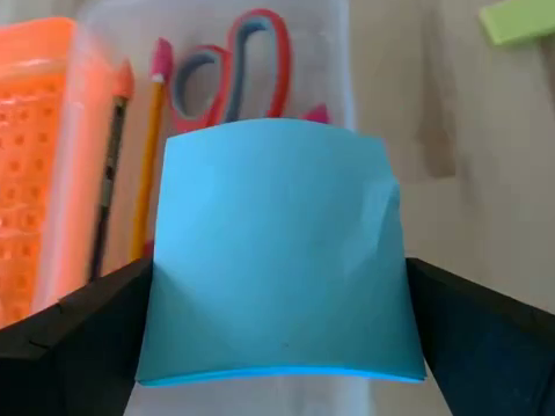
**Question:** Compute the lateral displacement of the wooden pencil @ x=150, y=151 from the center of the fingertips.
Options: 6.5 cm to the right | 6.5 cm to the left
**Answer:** 6.5 cm to the left

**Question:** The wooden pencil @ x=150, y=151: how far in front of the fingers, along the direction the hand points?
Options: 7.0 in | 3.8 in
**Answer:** 3.8 in

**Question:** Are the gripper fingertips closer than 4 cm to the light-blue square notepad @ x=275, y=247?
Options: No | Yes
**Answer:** Yes

